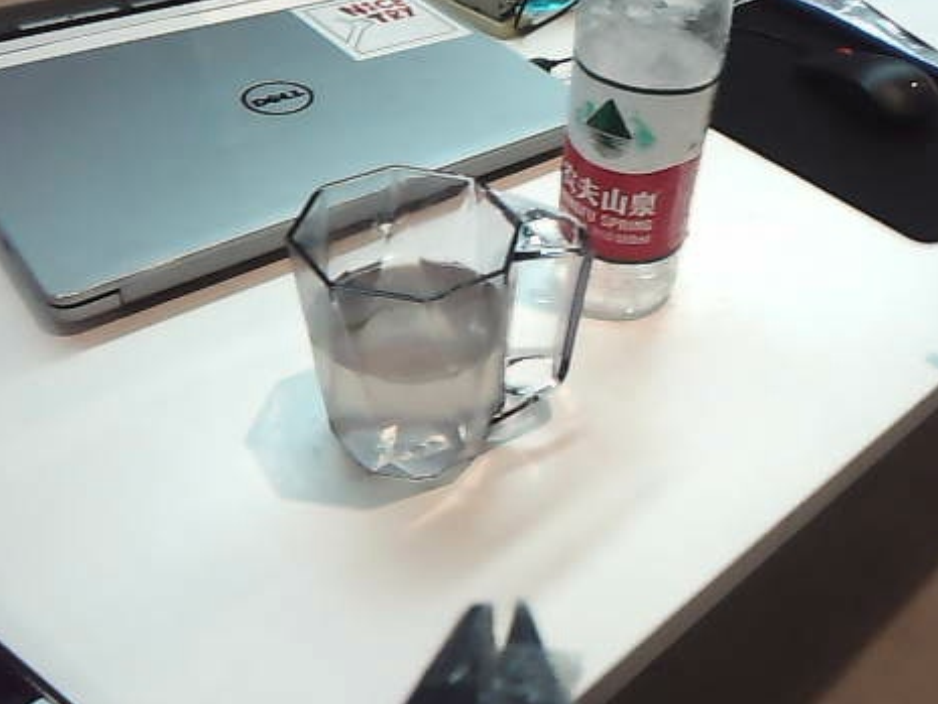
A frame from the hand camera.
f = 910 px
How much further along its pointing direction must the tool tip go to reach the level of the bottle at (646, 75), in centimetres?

29.8 cm

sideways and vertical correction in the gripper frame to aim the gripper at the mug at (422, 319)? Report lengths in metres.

0.047 m to the left, 0.079 m down

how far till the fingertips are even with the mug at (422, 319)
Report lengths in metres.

0.191 m

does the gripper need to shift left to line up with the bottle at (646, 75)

no

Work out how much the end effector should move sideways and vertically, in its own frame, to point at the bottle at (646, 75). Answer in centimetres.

3.0 cm to the right, 2.9 cm down

